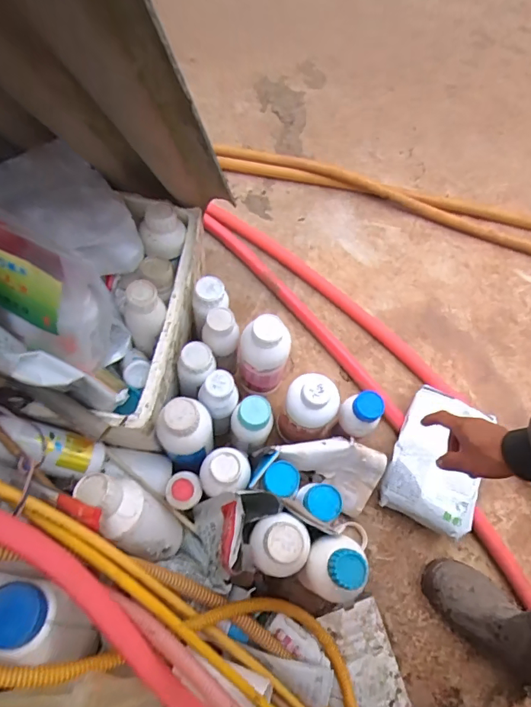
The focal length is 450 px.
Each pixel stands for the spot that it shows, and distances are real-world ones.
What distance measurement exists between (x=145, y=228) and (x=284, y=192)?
0.53 metres

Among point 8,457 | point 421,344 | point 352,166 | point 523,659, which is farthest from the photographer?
point 352,166

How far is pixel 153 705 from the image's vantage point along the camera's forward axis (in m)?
0.58

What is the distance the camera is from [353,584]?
59.2 centimetres

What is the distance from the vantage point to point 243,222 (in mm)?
1108

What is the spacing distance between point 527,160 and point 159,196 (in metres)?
0.98

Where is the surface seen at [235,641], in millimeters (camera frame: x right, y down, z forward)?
(-46, 446, 699)

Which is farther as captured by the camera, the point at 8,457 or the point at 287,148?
the point at 287,148

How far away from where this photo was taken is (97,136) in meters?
0.70

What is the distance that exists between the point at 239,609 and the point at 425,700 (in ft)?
1.19

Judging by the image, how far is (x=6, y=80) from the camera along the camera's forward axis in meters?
0.54

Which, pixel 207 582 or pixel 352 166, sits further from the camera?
pixel 352 166

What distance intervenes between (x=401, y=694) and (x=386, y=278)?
81.7 centimetres

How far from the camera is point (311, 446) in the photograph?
0.74 metres

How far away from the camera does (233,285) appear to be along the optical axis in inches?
42.49

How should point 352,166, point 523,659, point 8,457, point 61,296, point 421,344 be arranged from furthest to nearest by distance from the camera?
point 352,166 → point 421,344 → point 523,659 → point 8,457 → point 61,296

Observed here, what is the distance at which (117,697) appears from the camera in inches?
21.18

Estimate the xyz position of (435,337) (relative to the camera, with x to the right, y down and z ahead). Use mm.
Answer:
(381, -37, 1014)

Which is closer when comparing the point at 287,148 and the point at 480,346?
the point at 480,346

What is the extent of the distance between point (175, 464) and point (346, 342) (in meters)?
0.45

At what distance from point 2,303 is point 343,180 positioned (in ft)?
2.98

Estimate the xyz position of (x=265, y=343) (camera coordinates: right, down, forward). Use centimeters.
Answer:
(0.0, -1.7, 75.2)

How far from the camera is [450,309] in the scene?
104.7 cm
